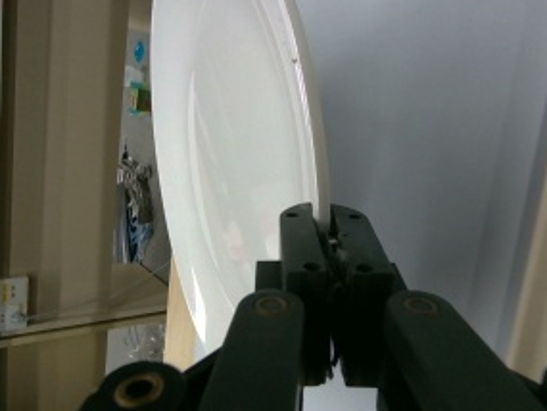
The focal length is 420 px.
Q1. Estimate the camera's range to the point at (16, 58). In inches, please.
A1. 48.0

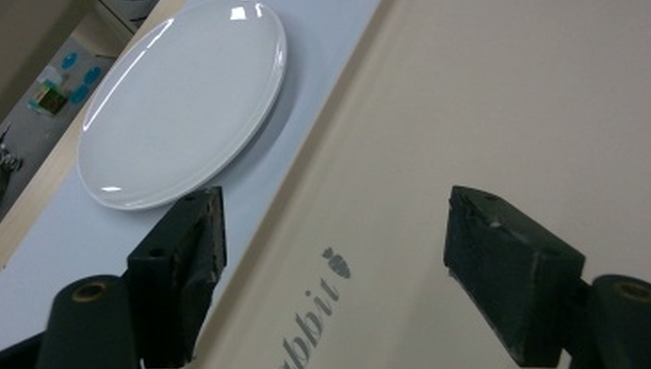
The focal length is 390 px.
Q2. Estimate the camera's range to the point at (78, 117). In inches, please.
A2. 16.5

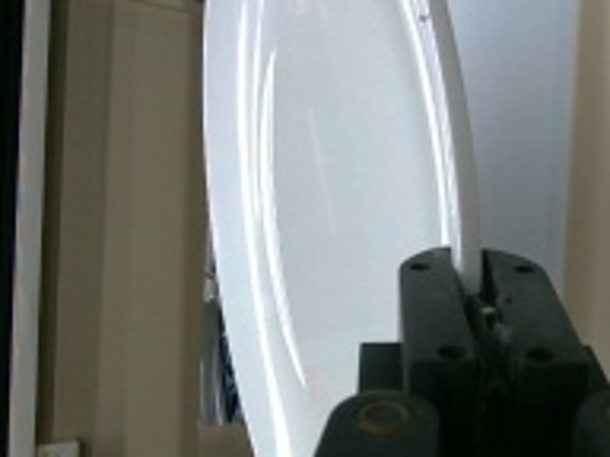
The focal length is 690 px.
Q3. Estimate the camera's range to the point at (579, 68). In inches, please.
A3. 9.7

